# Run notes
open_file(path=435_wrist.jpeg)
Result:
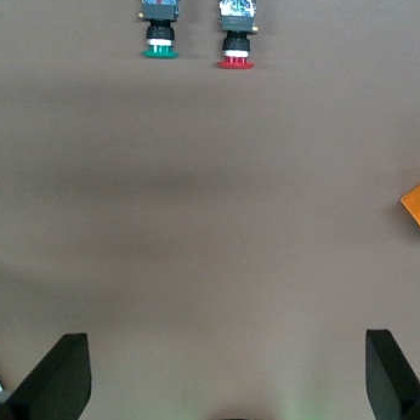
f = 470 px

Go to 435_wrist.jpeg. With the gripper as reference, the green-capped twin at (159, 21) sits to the left.
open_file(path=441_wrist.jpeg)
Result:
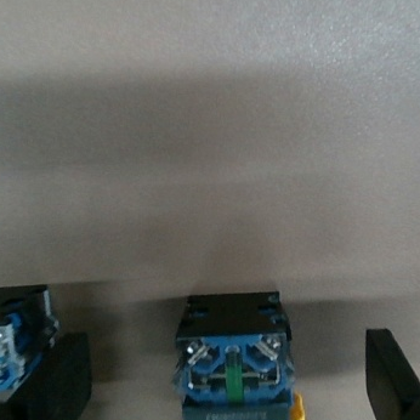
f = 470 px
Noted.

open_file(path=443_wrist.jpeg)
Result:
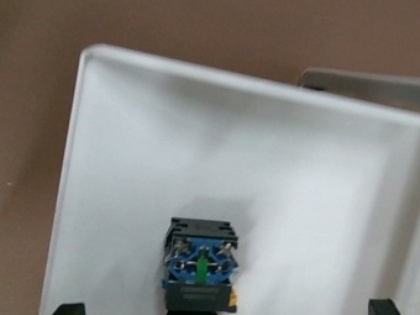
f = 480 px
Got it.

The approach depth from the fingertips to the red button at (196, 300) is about 6.0 centimetres.
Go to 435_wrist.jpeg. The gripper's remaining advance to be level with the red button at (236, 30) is 34.0 centimetres.
